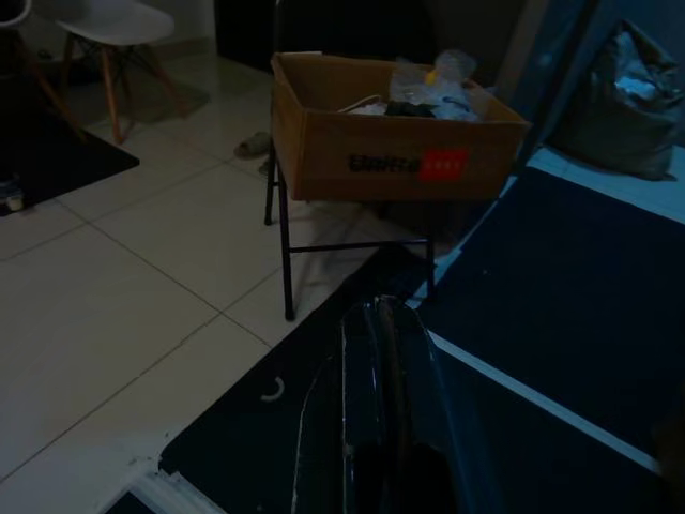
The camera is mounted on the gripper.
Camera-to-spot at pixel <171, 297> range?
110.5 cm
Work out how far the spot at pixel <154, 407> is from the spot at pixel <264, 312>.
33.1 cm
How far do you reckon the spot at pixel <171, 297> is from the spot at pixel <370, 91>?
70.2 cm
